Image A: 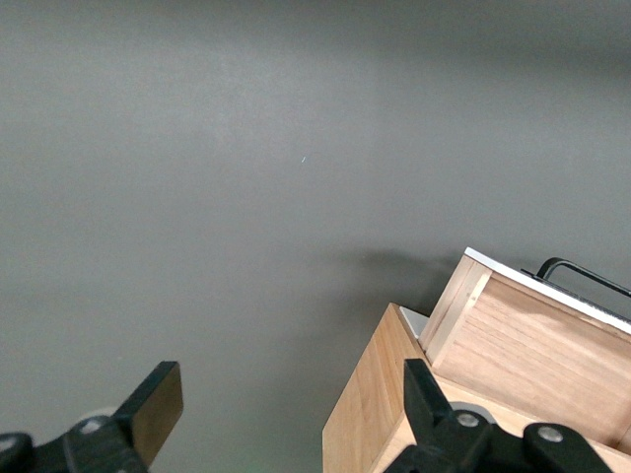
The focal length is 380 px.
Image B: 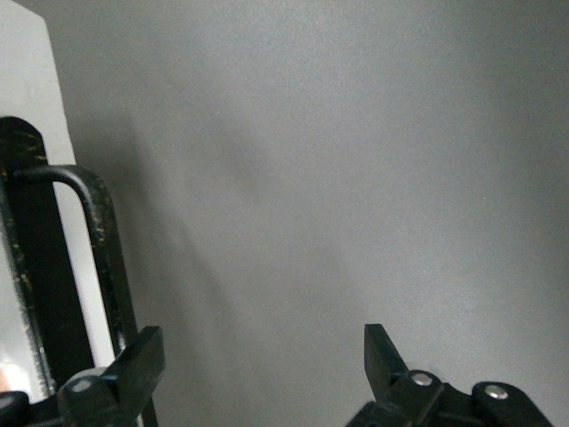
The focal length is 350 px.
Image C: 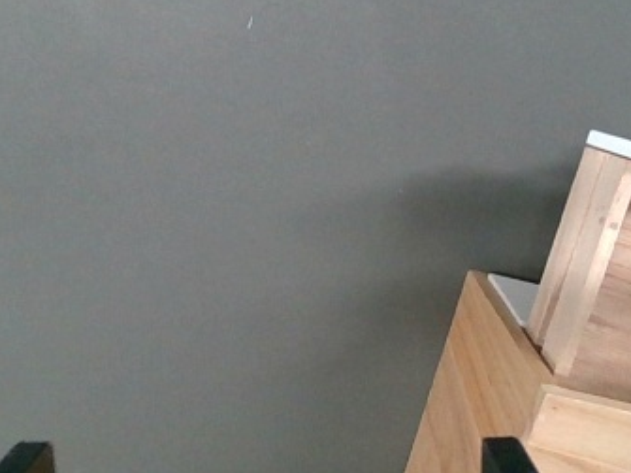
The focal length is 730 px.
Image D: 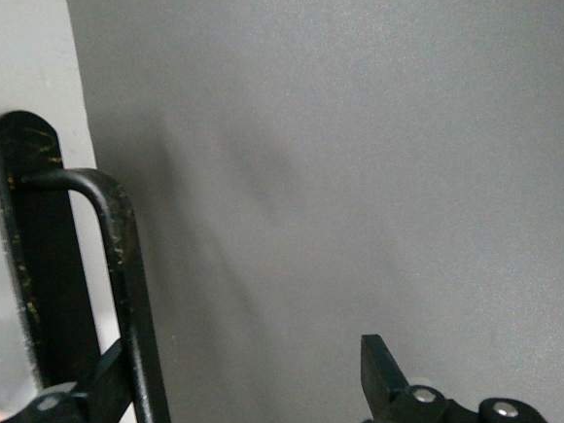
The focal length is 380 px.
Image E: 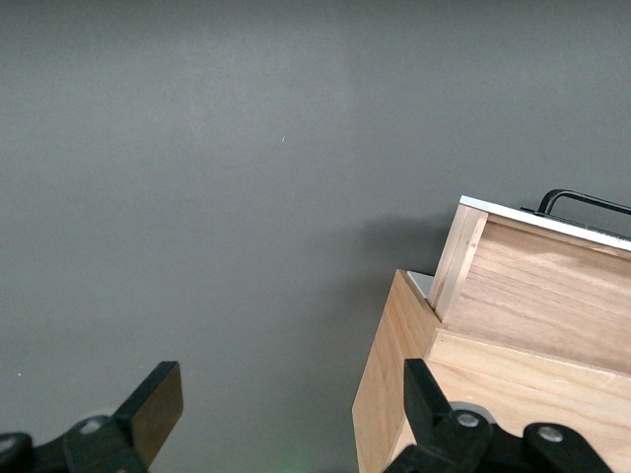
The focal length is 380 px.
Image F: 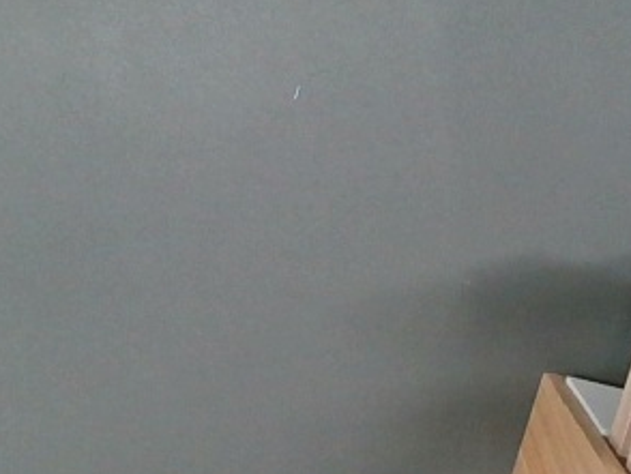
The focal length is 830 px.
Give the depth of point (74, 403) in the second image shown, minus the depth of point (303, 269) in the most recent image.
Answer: -47.3 cm.
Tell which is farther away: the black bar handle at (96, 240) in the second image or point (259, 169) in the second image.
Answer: Point (259, 169) in the second image.
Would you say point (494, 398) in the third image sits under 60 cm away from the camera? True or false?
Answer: True.
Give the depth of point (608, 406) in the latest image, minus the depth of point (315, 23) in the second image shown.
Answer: 23.9 cm.
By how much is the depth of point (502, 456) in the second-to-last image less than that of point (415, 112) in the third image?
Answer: 45.0 cm.
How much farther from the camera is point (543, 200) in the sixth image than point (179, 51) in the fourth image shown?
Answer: 28.2 cm.
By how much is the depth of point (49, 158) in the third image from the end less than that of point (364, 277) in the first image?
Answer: 44.6 cm.
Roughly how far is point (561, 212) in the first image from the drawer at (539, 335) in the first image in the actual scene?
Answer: ~20.5 cm.
